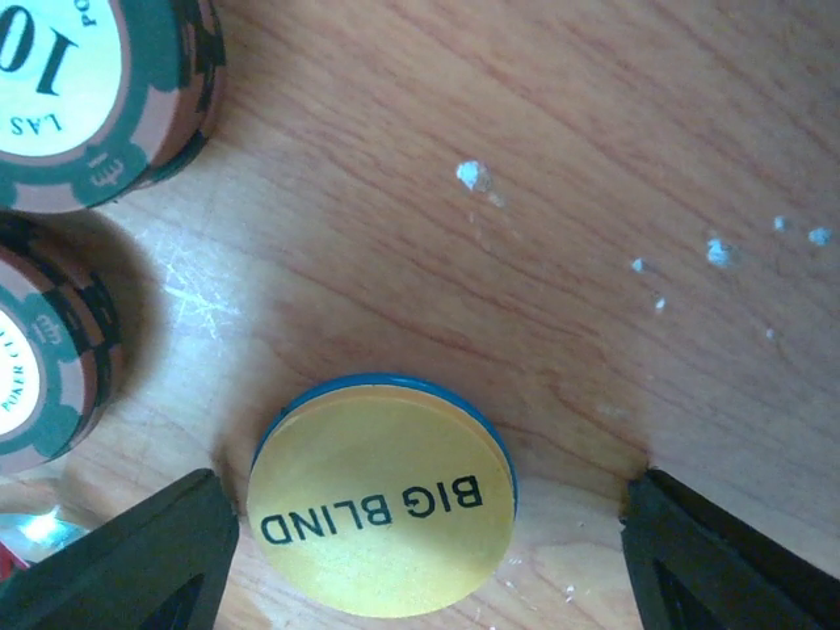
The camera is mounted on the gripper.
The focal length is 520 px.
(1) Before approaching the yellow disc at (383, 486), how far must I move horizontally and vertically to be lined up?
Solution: Left by 0.7 cm, then up by 0.8 cm
